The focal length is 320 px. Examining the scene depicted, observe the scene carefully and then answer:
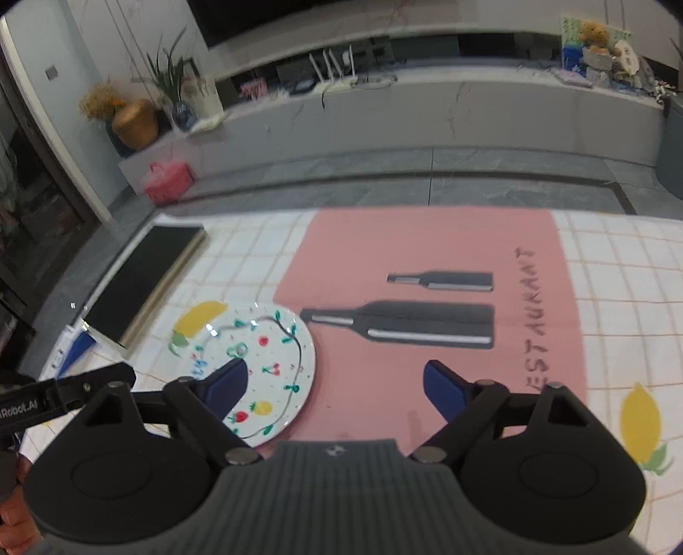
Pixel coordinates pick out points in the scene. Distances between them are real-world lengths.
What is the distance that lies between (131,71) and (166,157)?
2.309 feet

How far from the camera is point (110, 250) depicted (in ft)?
5.113

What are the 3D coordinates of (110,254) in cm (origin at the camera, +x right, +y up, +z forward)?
(-133.2, 19.7, 152.9)

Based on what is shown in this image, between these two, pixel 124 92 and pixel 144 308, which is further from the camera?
pixel 124 92

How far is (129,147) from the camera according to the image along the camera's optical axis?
170.4 centimetres

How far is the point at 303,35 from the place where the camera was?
1.153m

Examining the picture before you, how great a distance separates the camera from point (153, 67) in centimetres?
126.0

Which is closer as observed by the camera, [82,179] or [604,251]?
[604,251]

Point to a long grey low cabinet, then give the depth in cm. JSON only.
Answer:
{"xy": [427, 110], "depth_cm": 110.4}

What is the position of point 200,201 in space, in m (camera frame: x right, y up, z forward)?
(-0.707, 0.448, 1.512)

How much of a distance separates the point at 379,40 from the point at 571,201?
105.0cm

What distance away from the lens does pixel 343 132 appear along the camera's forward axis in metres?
1.289

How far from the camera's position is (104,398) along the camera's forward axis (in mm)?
68

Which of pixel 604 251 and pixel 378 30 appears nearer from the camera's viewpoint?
pixel 604 251

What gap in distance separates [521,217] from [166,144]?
190.2 centimetres

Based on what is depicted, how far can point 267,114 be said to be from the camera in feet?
4.260

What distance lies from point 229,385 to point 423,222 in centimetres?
29.8

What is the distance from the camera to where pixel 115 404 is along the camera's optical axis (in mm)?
70
